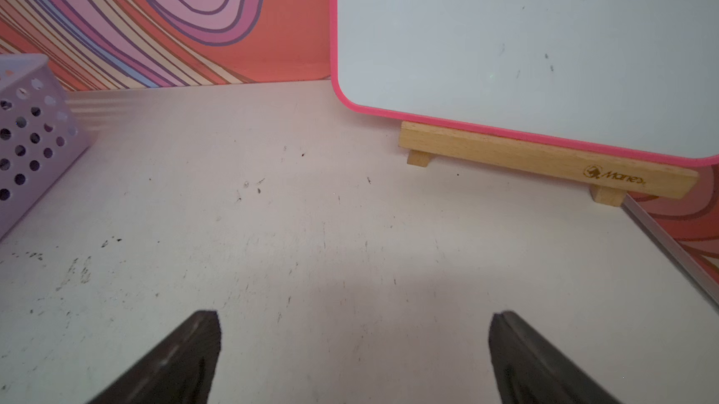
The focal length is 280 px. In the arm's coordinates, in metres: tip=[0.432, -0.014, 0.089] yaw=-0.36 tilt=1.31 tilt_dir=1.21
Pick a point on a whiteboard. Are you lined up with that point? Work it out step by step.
Whiteboard: pixel (588, 34)
Where the gripper would land if it went straight down: (361, 391)
Gap right in the image ≈ 0.134 m
Gap up in the image ≈ 0.140 m
Image right, in the arm's axes = (cos(yaw), sin(yaw)) = (cos(-0.36), sin(-0.36)) = (0.936, -0.352)
Image up, in the arm's axes = (-sin(yaw), cos(yaw)) = (0.352, 0.936)
Move = gap right × image right + gap up × image up = 0.134 × (0.936, -0.352) + 0.140 × (0.352, 0.936) = (0.175, 0.084) m
New position = tip + move = (0.432, -0.014) + (0.175, 0.084) = (0.607, 0.070) m
Distance to move = √(0.175² + 0.084²) = 0.194 m
Lined up (within 0.02 m)? 0.194 ≥ 0.02, so no
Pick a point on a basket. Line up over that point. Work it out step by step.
Basket: pixel (29, 138)
Where the gripper would land if it went straight down: (361, 391)
Gap right in the image ≈ -0.266 m
Gap up in the image ≈ 0.141 m
Image right, in the arm's axes = (cos(yaw), sin(yaw)) = (cos(-0.36), sin(-0.36)) = (0.936, -0.352)
Image up, in the arm's axes = (-sin(yaw), cos(yaw)) = (0.352, 0.936)
Move = gap right × image right + gap up × image up = -0.266 × (0.936, -0.352) + 0.141 × (0.352, 0.936) = (-0.199, 0.226) m
New position = tip + move = (0.432, -0.014) + (-0.199, 0.226) = (0.233, 0.212) m
Distance to move = √((-0.199)² + 0.226²) = 0.301 m
Lined up already (within 0.02 m)? 0.301 ≥ 0.02, so no
